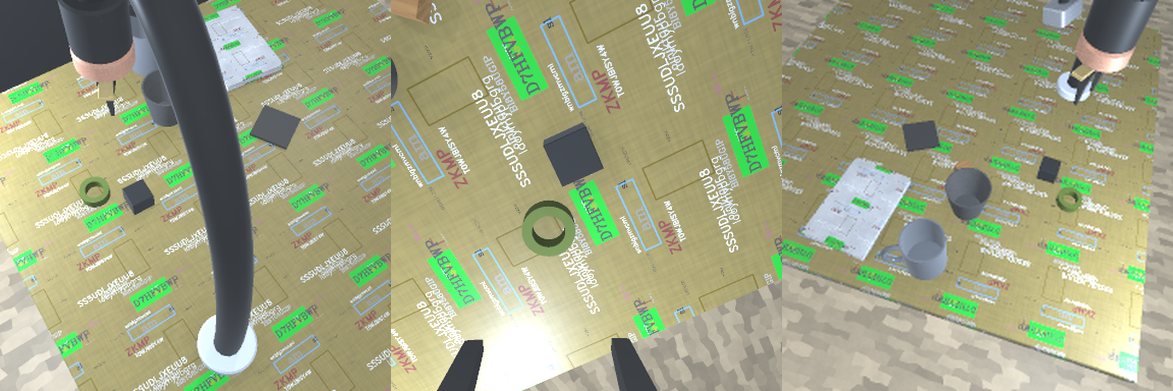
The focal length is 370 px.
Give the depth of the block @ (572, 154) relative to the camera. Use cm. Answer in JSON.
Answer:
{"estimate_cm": 31.5}
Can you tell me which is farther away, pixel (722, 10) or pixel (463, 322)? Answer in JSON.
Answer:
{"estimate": "pixel (463, 322)"}
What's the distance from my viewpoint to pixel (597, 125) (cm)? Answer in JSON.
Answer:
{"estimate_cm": 34.5}
